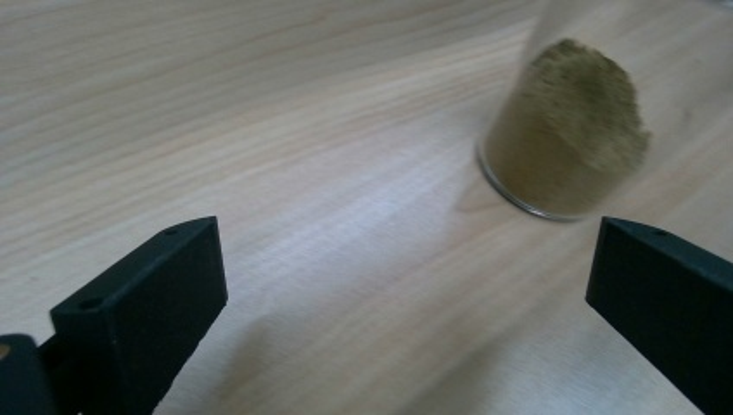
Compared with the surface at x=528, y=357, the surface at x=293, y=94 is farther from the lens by 6.0 cm.
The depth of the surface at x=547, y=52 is 13.8 cm.
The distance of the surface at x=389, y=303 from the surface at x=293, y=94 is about 12.0 cm.
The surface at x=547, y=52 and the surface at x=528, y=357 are 11.2 cm apart.
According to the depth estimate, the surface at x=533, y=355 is 13.8 cm from the camera.
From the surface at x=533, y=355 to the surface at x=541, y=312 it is 1.8 cm.
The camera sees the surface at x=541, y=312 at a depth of 14.8 cm.
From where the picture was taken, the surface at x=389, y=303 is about 14.2 cm away.
